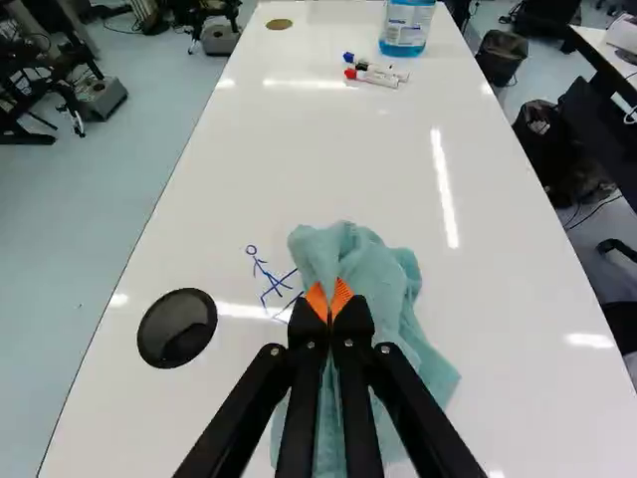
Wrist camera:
**Question:** what depth is pixel x=113, y=261 at
I need it in meters.
**Answer:** 1.150 meters

**Question:** How far away from the viewer does the markers at x=383, y=76 sit? I need it in meters.
**Answer:** 0.502 meters

**Question:** What's the camera depth reading for the spray bottle at x=407, y=29? I need it in meters.
**Answer:** 0.517 meters

**Question:** what depth is pixel x=105, y=347 at
I need it in meters.
**Answer:** 0.262 meters

**Question:** Length of the straight line joining the markers at x=383, y=76 and the spray bottle at x=407, y=29? I need it in meters.
**Answer:** 0.134 meters

